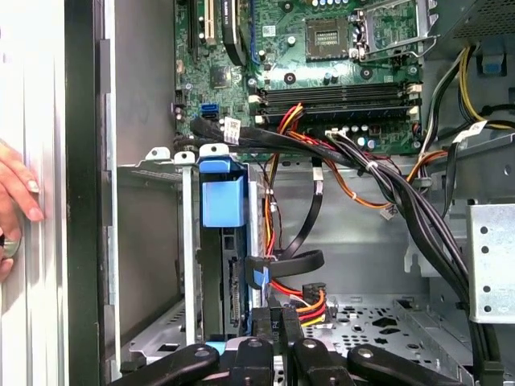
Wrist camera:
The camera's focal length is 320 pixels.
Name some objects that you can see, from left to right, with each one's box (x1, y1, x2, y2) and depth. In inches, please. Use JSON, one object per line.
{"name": "silver metal bracket", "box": [145, 146, 171, 161], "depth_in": 7.4}
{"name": "silver metal bracket", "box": [174, 151, 199, 345], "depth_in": 7.3}
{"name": "green motherboard", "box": [175, 0, 422, 155], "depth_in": 12.6}
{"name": "black memory slot", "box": [187, 0, 199, 63], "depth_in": 12.8}
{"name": "silver metal bracket", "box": [200, 143, 230, 158], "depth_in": 7.2}
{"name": "silver metal bracket", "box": [247, 164, 266, 308], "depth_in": 7.6}
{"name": "black memory slot", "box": [260, 104, 413, 125], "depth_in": 11.3}
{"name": "black memory slot", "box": [263, 84, 406, 106], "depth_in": 11.9}
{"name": "silver metal bracket", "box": [349, 0, 439, 63], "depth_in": 12.1}
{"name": "silver metal bracket", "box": [394, 302, 474, 386], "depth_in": 8.5}
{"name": "silver metal bracket", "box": [467, 204, 515, 324], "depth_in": 6.3}

